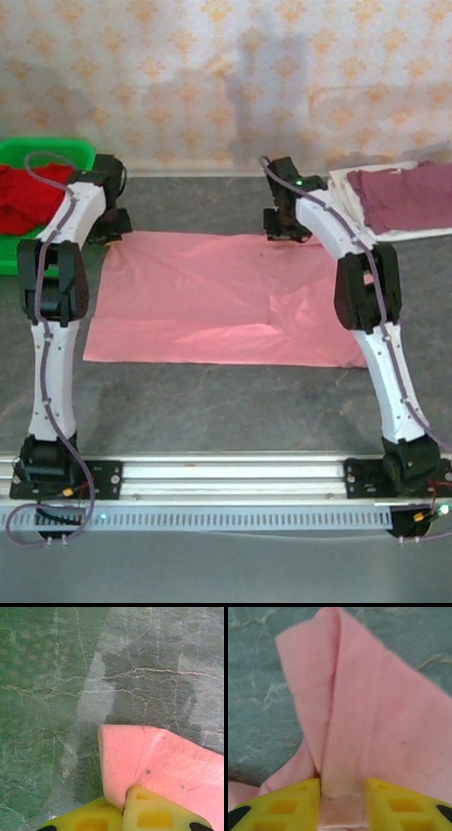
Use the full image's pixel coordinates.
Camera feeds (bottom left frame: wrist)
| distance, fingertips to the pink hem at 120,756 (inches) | 0.9 |
